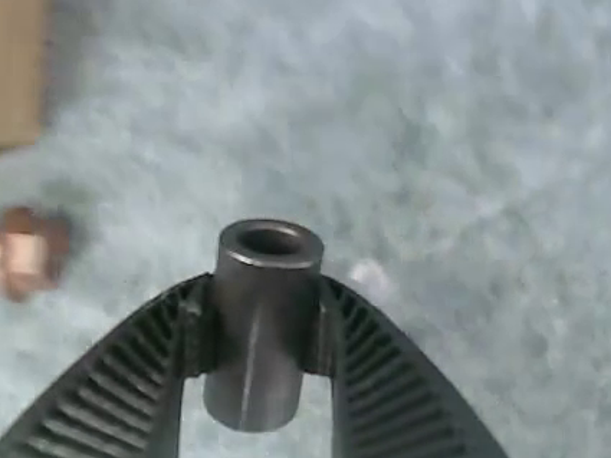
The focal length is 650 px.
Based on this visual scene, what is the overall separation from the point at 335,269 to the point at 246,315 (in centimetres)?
4.1

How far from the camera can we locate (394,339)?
0.109 m

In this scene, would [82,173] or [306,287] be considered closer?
[306,287]

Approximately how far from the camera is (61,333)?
0.495ft

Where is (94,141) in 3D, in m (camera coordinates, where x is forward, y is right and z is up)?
(0.143, -0.047, 0.020)

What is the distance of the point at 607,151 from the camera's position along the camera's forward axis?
144mm

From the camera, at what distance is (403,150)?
0.144m

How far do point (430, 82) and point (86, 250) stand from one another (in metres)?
0.086

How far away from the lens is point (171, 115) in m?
0.142

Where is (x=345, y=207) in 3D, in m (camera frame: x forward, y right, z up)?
(0.146, 0.009, 0.005)

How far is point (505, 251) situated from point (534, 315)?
0.016 meters

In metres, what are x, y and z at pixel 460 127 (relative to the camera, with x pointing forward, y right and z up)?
(0.143, 0.034, 0.023)

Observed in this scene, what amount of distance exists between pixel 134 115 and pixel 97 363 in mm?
63

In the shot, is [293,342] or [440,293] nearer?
[293,342]

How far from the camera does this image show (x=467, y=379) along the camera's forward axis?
15.3cm

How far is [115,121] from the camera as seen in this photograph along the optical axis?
14.2 cm

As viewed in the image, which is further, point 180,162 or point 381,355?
point 180,162

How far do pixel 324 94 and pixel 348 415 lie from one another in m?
0.073

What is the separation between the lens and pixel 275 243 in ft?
0.389

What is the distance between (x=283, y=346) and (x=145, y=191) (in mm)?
53

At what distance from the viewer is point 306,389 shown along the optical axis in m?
0.153
